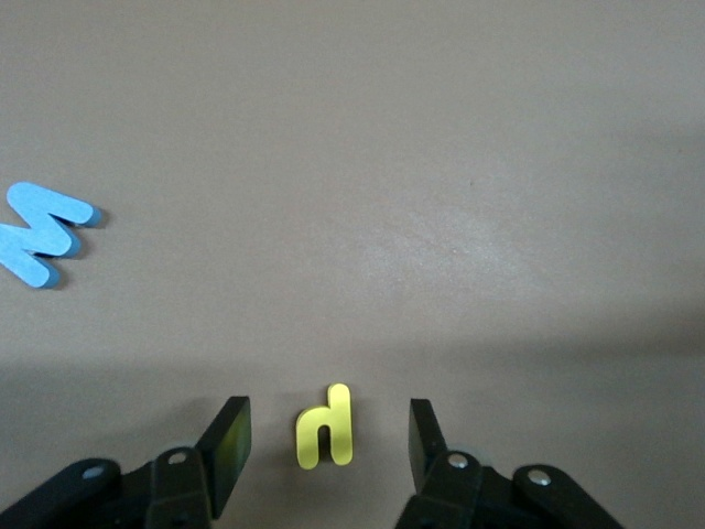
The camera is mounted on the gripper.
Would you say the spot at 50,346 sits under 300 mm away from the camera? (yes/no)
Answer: yes
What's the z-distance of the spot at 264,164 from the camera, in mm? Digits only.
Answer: 194
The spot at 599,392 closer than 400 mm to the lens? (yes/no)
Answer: yes
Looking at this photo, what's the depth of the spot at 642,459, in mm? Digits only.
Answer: 213
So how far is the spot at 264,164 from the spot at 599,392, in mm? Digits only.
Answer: 198
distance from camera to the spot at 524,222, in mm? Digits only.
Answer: 215
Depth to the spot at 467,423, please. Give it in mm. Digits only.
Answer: 198
